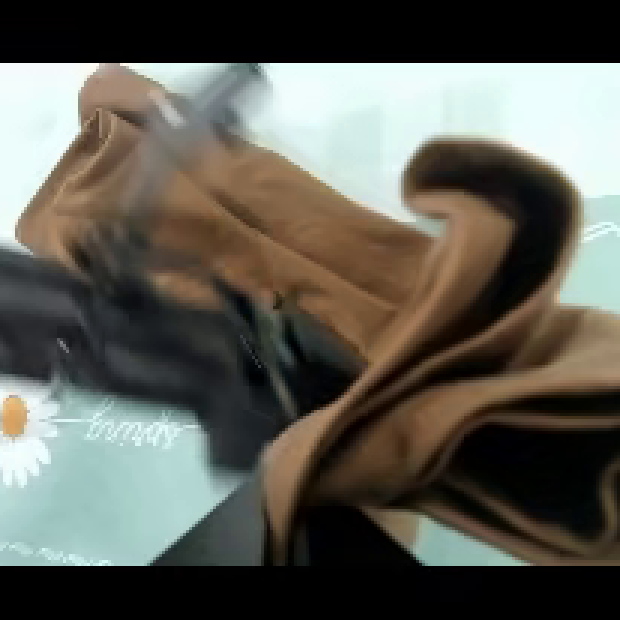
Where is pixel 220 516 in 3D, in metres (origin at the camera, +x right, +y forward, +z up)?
(-0.020, 0.151, -0.046)

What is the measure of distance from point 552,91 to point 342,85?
0.447 ft

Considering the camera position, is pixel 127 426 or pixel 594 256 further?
pixel 127 426

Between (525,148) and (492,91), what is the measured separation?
0.042 m

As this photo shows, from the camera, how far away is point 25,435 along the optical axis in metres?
0.594

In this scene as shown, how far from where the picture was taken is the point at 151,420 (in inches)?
20.80

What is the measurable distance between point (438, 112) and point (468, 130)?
0.024m

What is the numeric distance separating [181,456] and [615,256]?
12.72 inches

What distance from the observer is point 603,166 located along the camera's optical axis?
0.389 metres

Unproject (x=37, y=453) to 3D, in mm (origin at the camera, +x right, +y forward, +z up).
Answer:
(-239, 585, -126)

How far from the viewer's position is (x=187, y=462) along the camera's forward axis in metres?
0.507

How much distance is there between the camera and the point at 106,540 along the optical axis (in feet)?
1.765

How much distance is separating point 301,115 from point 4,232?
0.320 meters

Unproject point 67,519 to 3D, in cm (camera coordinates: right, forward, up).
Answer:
(-20.4, 56.1, -17.7)

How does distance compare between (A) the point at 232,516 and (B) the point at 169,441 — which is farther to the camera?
(B) the point at 169,441

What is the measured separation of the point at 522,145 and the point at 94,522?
425mm

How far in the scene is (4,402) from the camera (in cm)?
61.1

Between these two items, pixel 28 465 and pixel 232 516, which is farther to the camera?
pixel 28 465

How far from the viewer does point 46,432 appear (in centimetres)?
58.1

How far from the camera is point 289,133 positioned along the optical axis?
1.611ft

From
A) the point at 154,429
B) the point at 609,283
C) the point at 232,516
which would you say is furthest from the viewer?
the point at 154,429

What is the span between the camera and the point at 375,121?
1.507 ft

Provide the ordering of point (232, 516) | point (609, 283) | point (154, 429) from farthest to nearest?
point (154, 429) > point (609, 283) > point (232, 516)
